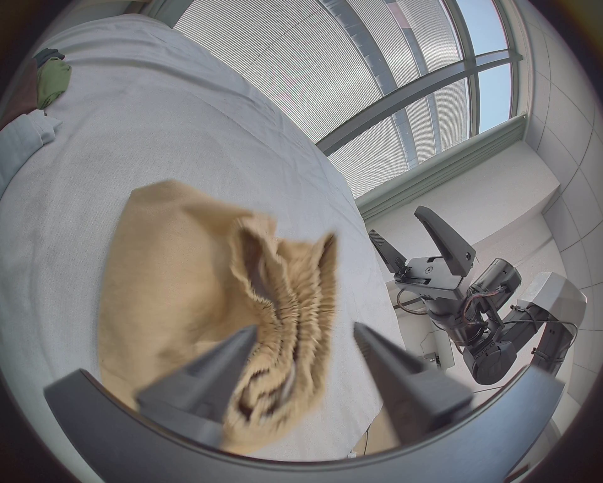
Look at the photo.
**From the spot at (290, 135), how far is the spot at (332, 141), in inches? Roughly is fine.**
24 inches.

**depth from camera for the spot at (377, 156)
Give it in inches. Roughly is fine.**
51 inches.

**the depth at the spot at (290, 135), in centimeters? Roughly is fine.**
68 centimeters.

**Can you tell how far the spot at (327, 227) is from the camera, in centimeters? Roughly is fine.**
51 centimeters.

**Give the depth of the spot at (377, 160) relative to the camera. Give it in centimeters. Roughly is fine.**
133 centimeters.

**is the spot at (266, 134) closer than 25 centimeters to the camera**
No.

